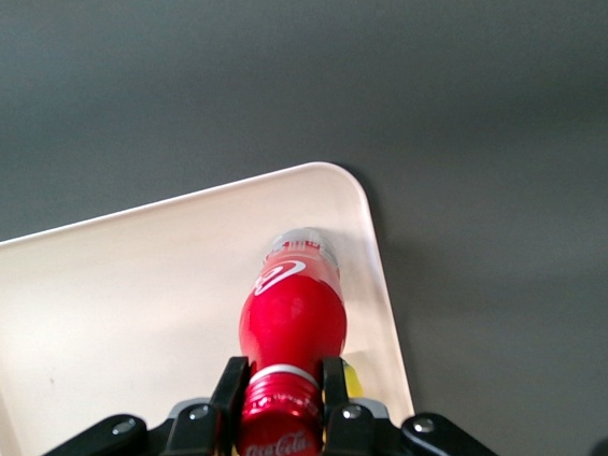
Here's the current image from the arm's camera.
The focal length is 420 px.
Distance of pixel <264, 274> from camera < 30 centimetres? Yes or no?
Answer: Yes
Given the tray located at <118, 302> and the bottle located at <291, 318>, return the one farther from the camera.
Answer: The tray
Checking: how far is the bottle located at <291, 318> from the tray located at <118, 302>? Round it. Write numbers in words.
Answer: Twenty-three centimetres
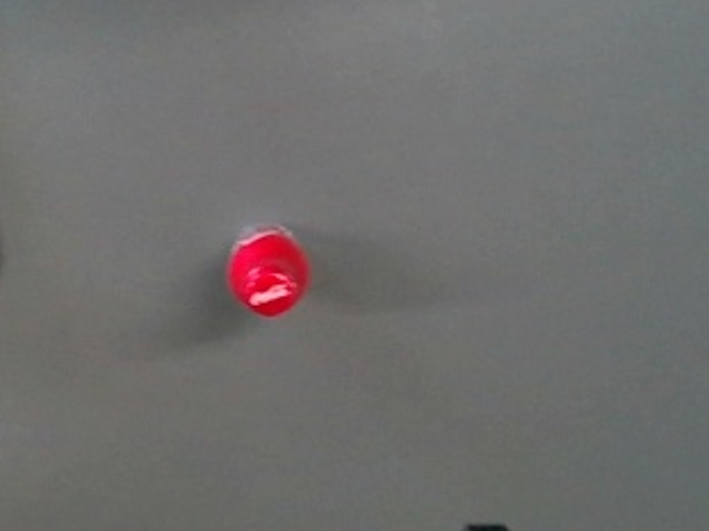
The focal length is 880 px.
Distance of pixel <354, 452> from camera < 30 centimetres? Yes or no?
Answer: No
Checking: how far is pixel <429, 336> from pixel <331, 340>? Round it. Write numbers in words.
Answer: Eight centimetres
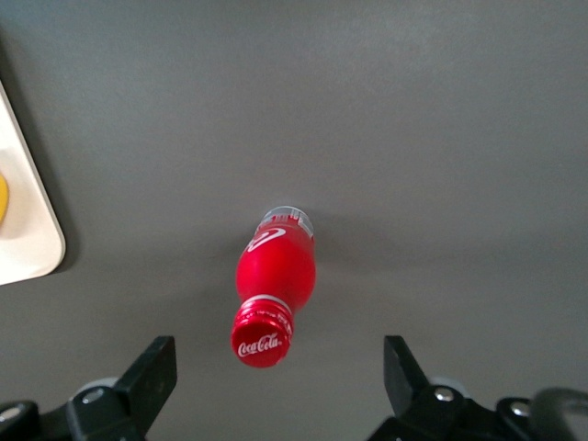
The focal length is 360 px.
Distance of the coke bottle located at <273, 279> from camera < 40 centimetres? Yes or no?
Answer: Yes
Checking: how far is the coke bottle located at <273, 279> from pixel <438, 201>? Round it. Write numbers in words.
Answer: Twenty centimetres
